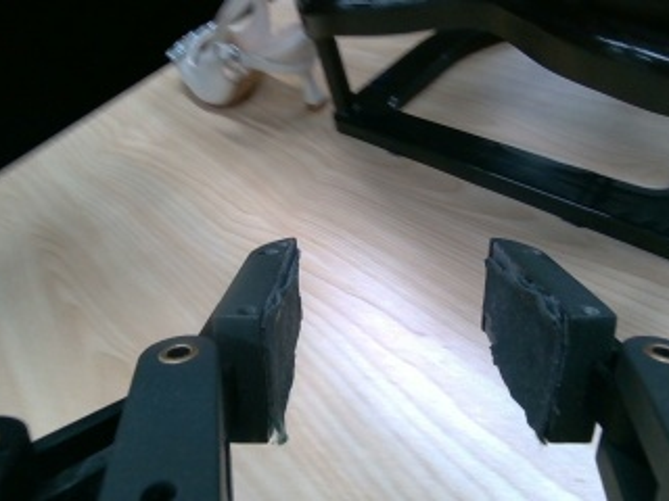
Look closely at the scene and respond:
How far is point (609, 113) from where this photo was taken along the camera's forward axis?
0.283m

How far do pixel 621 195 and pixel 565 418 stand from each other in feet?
0.645

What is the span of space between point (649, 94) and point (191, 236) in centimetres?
27.8

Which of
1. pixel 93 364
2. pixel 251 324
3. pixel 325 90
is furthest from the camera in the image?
pixel 325 90

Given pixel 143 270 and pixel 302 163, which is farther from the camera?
pixel 302 163

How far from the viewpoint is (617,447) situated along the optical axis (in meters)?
0.066

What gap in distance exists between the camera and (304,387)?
0.226 m

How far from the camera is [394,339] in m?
0.227

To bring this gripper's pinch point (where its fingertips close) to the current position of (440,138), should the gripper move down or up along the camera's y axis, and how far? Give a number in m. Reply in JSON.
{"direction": "up", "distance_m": 0.081}

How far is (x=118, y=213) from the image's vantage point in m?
0.373

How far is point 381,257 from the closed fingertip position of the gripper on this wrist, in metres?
0.153

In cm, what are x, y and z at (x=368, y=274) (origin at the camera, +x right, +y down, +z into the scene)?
(2.0, 1.4, 25.8)

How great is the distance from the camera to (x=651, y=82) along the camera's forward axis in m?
0.147

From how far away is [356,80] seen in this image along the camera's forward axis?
39.9 cm

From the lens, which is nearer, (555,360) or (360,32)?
(555,360)

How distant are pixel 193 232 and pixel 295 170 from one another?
87mm

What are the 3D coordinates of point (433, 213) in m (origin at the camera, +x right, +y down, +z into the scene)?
(0.060, -0.022, 0.273)

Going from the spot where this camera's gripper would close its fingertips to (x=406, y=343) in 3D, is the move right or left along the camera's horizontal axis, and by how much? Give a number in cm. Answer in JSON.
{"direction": "right", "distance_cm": 2.2}

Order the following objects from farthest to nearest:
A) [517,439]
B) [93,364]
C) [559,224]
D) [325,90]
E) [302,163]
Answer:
[325,90] > [302,163] > [93,364] > [559,224] > [517,439]

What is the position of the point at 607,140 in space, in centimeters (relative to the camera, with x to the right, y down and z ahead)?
(16.7, -6.7, 26.9)

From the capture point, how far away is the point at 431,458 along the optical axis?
0.613ft

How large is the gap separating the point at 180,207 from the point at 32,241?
137mm

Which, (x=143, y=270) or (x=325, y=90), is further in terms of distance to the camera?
(x=325, y=90)

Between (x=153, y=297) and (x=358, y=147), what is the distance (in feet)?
0.578

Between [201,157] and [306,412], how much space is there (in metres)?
0.255

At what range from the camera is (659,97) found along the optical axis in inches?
5.85

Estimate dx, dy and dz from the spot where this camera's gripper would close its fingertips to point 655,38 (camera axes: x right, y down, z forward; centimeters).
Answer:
(9.2, -7.7, 3.3)
